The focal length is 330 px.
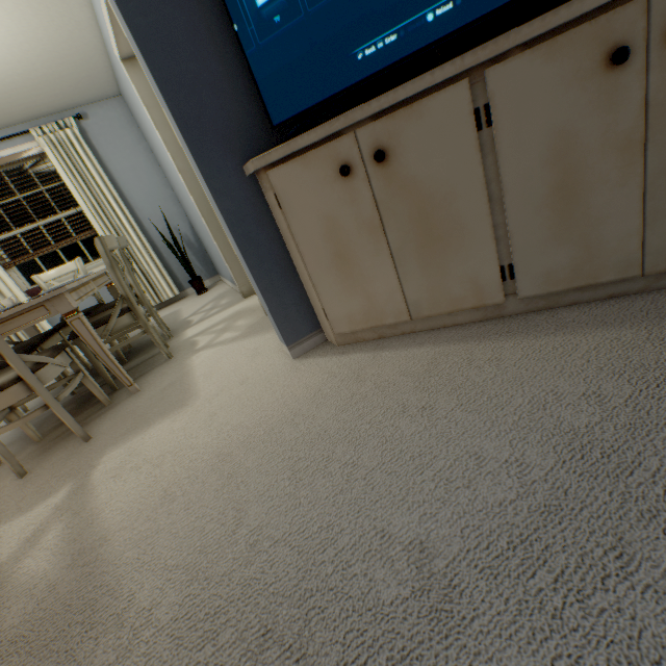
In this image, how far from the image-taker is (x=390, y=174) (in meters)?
1.25

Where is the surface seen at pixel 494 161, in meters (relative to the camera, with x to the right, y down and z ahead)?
(0.56, -0.59, 1.15)

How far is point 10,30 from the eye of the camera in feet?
8.05

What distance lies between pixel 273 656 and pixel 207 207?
3204 mm

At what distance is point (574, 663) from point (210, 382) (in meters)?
1.81

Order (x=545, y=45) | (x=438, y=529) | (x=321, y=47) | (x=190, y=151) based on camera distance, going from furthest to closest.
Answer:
(x=190, y=151)
(x=321, y=47)
(x=545, y=45)
(x=438, y=529)

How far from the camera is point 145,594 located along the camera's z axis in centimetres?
90

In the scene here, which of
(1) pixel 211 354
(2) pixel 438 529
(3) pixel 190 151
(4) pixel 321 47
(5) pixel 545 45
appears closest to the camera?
(2) pixel 438 529

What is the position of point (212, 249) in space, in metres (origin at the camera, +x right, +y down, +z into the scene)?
(-1.43, -0.99, 3.95)

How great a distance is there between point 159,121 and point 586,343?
3.37 m

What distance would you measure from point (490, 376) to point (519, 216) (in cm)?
58

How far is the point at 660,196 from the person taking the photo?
106cm

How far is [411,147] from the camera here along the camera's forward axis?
1.18m

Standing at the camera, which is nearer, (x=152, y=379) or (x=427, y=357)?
(x=427, y=357)

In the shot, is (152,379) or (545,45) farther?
(152,379)

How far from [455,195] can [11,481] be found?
259cm

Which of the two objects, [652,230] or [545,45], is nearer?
[545,45]

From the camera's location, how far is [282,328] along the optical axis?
1.74m

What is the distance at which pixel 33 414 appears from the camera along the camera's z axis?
68.0 inches

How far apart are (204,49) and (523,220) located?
4.59 feet

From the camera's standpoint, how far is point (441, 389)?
3.85ft

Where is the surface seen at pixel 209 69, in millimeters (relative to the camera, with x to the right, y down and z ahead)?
(-497, -1062, 1341)

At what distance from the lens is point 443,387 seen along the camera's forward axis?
1.18 m
